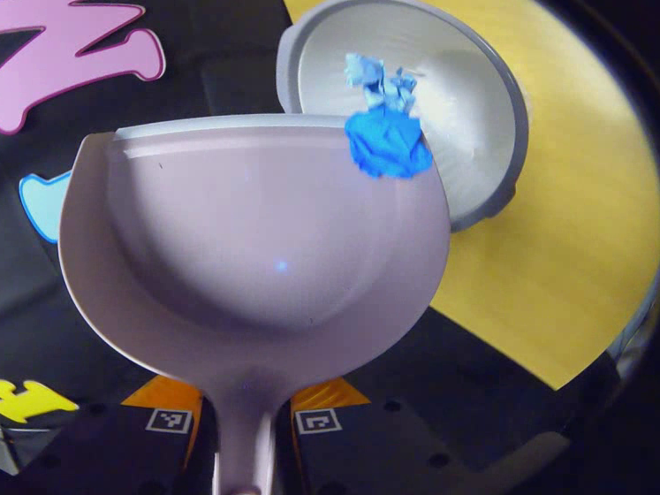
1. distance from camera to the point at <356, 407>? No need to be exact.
3 inches
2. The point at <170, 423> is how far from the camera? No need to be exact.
2 inches
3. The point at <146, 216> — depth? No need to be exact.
5 inches
